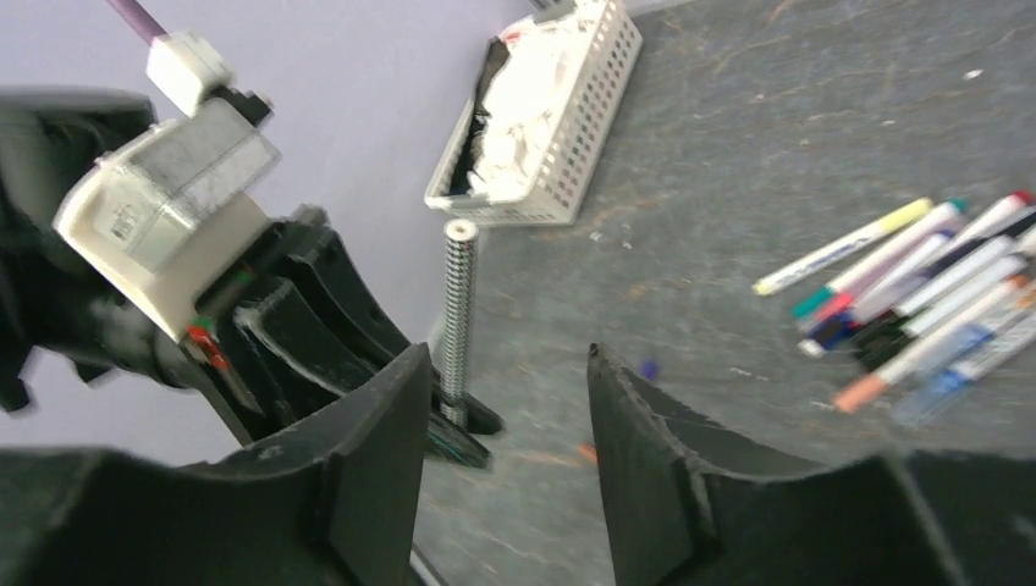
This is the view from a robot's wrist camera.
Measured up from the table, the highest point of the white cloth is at 4 in.
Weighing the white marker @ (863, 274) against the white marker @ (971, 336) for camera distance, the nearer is the white marker @ (971, 336).
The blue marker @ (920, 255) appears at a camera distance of 13 in.
